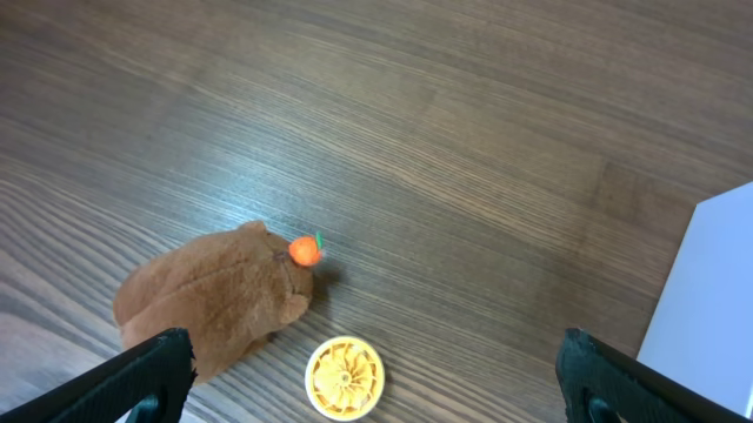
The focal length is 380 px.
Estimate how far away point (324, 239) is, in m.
0.30
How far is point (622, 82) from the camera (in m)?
0.36
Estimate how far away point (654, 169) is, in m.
0.33
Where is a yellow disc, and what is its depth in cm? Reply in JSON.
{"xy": [344, 369], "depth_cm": 24.5}
